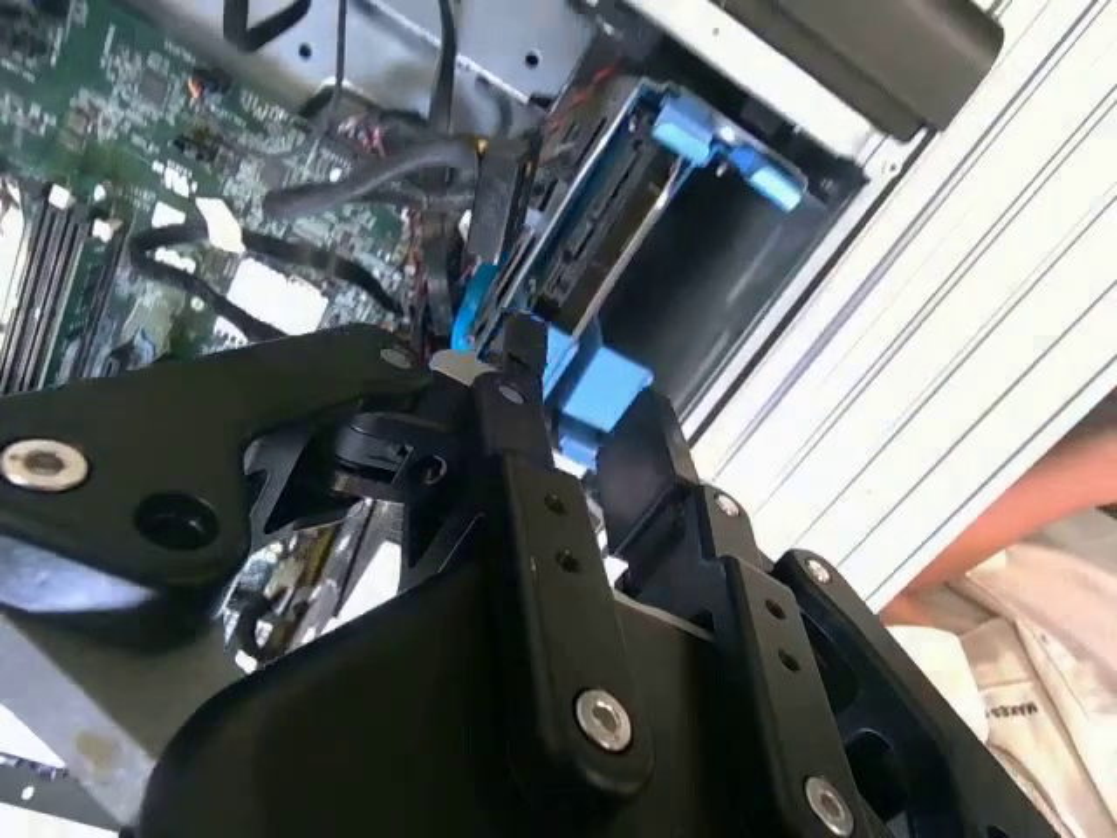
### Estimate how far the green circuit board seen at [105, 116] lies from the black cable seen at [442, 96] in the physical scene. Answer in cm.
A string stretched from the black cable seen at [442, 96] to the green circuit board seen at [105, 116] would measure 18.0 centimetres.

